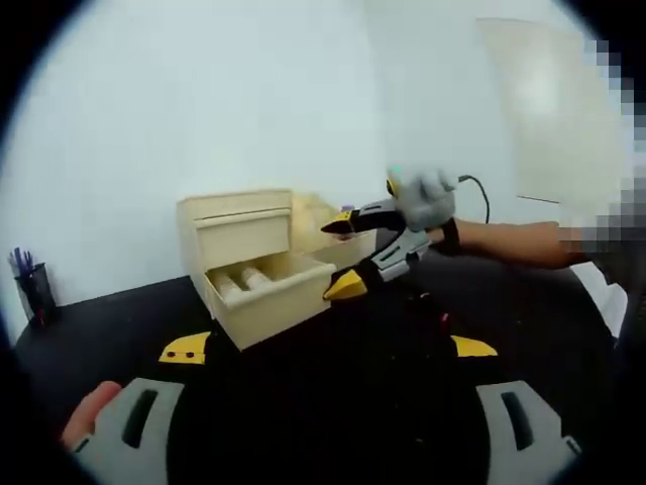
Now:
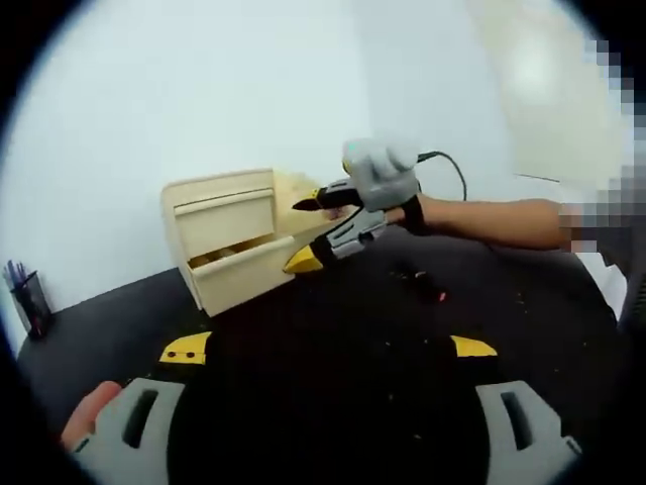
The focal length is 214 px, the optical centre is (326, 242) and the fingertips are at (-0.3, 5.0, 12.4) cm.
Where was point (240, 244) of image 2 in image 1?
[258, 259]
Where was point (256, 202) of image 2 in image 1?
[274, 220]
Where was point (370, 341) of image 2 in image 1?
[377, 353]
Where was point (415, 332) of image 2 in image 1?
[419, 347]
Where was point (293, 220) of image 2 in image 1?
[306, 239]
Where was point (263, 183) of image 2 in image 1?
[282, 202]
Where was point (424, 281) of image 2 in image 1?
[429, 301]
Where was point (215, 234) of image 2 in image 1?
[233, 249]
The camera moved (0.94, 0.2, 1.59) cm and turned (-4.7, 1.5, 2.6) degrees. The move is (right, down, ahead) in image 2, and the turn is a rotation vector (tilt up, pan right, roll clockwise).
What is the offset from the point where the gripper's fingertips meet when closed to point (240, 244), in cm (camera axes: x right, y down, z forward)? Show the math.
Same point in image 1: (258, 259)
Lens distortion: too large to triangulate
Depth ≈ 26.1 cm
Right of the camera ≈ -11.1 cm
Down from the camera ≈ 0.2 cm
Offset = (right, down, depth) − fingertips = (-11.1, 0.2, 26.1) − (-0.3, 5.0, 12.4) = (-10.8, -4.8, 13.7) cm
Between the fingers? no
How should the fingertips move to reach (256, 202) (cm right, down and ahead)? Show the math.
Same point in image 1: (274, 220)
Lens distortion: too large to triangulate
Depth ≈ 25.0 cm
Right of the camera ≈ -8.6 cm
Down from the camera ≈ -4.9 cm
Offset = (right, down, depth) − fingertips = (-8.6, -4.9, 25.0) − (-0.3, 5.0, 12.4) = (-8.3, -9.9, 12.6) cm
Between the fingers? no
